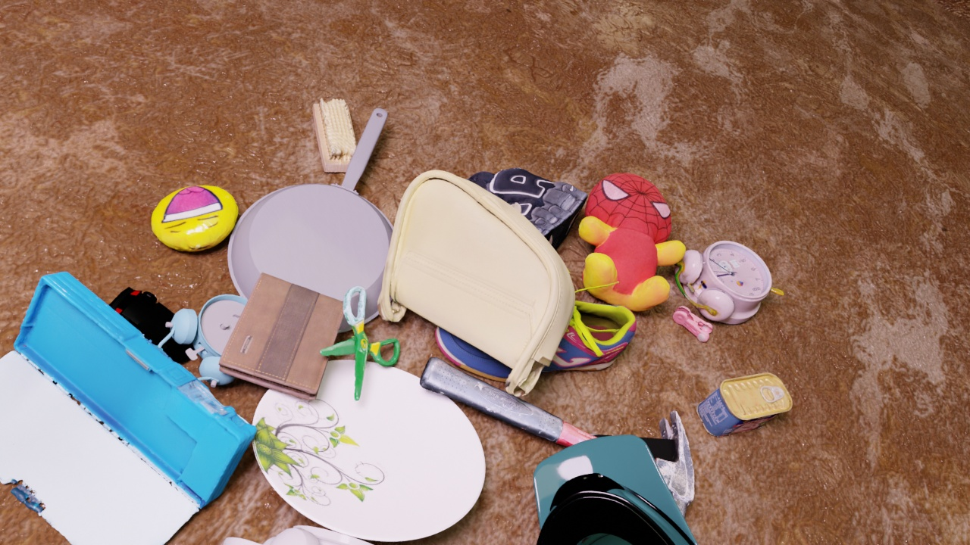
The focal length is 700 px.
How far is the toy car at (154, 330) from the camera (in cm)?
70.3
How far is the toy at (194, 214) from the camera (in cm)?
79.4
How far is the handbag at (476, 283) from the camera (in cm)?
76.7
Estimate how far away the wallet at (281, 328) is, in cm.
70.7
